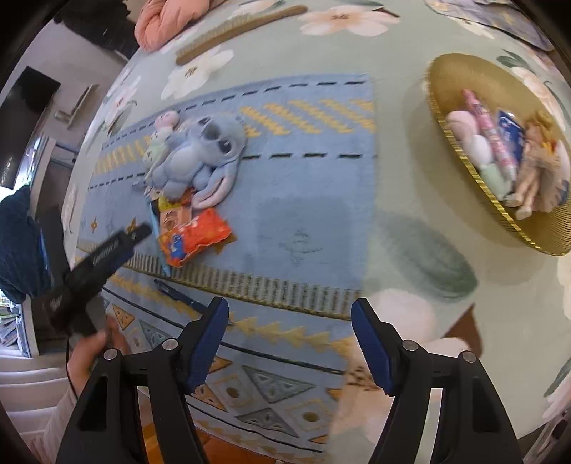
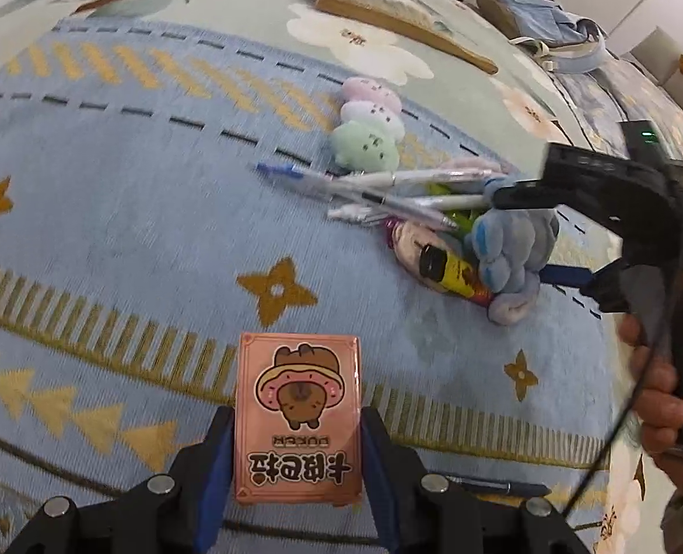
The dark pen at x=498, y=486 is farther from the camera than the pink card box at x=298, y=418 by 3.8 inches.
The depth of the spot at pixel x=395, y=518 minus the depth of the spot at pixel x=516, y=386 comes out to -7.3 inches.
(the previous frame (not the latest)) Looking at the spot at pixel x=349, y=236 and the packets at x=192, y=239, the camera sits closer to the spot at pixel x=349, y=236.
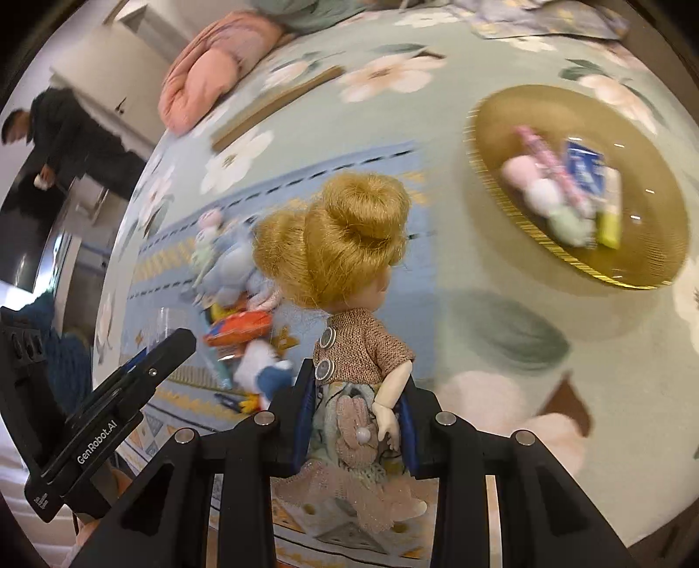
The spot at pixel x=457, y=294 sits 8.8 inches from the camera.
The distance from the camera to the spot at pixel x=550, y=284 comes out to 7.5 inches.
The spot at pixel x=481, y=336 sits 8.1 inches from the camera.
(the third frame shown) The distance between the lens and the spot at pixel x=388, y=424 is 3.2 inches.
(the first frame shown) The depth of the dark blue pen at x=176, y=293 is 10.1 inches.
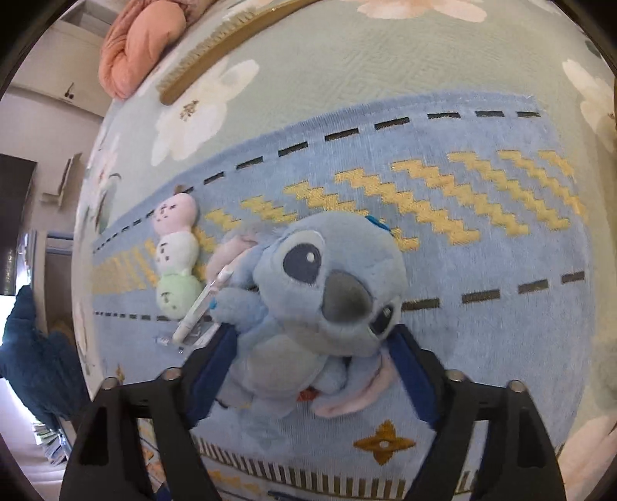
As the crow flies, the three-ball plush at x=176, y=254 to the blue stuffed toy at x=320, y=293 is 6.0 inches.
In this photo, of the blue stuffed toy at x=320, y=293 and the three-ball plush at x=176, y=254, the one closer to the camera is the blue stuffed toy.
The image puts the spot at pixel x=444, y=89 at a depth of 4.6 inches.
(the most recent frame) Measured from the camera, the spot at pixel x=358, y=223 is 4.0 inches away.
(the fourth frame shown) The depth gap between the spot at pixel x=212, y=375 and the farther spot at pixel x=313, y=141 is 3.0 inches.
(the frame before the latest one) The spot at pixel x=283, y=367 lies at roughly 10.2 inches from the camera.
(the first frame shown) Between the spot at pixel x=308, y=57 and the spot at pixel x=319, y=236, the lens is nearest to the spot at pixel x=319, y=236.
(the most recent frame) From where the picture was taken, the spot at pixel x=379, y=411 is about 4.9 inches away.
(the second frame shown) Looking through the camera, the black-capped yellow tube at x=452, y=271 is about 9.6 inches away.
